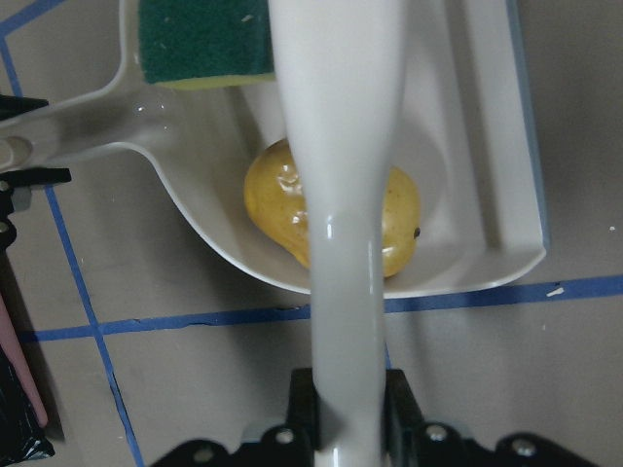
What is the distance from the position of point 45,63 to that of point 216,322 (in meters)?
0.224

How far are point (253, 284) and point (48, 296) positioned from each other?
0.208 meters

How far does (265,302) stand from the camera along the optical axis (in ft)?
0.972

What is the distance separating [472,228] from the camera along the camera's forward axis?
0.753ft

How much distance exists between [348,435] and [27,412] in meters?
0.395

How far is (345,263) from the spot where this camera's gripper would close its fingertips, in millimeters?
58

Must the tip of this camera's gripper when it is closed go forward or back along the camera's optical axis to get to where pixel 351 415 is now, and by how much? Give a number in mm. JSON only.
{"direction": "back", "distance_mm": 29}

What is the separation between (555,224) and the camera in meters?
0.217

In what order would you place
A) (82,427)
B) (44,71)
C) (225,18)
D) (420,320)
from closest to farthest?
(225,18) → (420,320) → (44,71) → (82,427)

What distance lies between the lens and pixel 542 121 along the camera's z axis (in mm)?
209

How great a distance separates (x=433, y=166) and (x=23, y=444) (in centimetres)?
42.8

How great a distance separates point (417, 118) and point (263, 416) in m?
0.228

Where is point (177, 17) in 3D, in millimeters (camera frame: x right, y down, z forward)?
(-50, -81, 168)

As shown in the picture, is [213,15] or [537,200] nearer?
[213,15]

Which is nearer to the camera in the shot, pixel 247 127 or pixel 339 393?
pixel 339 393

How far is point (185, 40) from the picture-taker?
0.556 feet

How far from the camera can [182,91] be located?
0.802 feet

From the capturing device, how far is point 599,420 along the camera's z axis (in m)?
0.231

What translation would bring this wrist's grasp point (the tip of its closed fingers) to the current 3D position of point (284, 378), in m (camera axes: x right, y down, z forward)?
(-0.031, 0.039, 0.145)

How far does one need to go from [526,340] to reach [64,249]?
1.110ft

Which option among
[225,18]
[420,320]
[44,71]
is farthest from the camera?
[44,71]

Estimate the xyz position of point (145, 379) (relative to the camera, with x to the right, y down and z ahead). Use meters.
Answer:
(-0.134, 0.116, 0.361)

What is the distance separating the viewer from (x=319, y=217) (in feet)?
0.437

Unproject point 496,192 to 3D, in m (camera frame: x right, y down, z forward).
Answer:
(0.090, -0.021, 0.222)

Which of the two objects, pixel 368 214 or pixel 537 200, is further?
pixel 537 200

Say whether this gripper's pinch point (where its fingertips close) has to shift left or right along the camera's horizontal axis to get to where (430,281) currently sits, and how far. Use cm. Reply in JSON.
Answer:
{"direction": "right", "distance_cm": 4.9}

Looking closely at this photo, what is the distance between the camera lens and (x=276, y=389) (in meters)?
0.310
